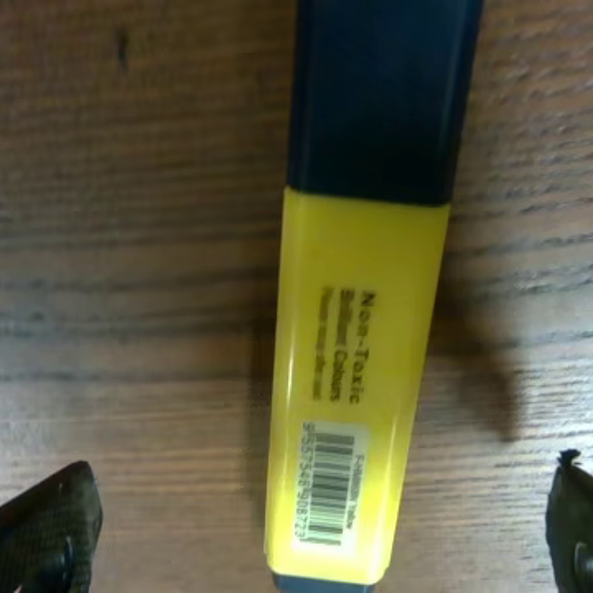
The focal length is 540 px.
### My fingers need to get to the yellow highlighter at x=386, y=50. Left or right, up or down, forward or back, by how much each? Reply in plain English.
0.3 in right, 2.8 in up and 0.2 in forward from the fingertips.

